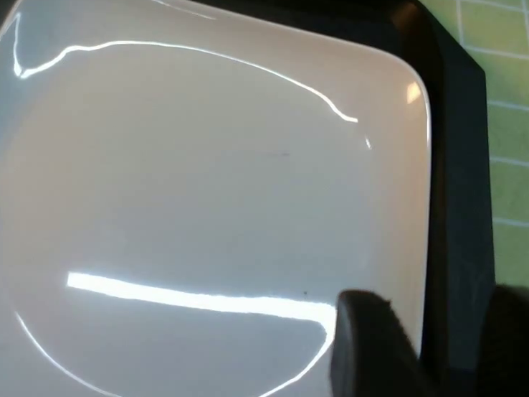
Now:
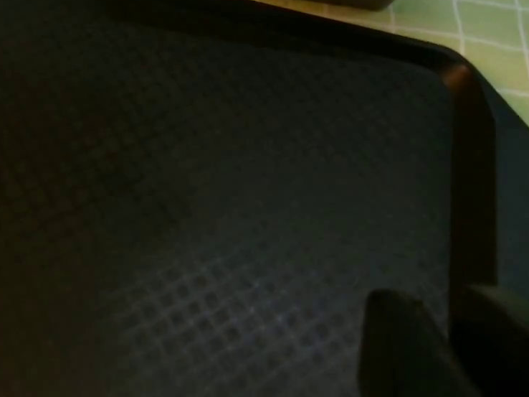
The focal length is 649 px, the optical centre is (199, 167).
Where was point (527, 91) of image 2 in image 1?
[525, 54]
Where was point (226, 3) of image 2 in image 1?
out of view
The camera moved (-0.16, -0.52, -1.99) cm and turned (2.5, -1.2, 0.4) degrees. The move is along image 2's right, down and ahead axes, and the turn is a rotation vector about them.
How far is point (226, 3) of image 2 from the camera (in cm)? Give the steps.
Match in image 1: out of view, so can't triangulate
Estimated depth ~ 43.3 cm
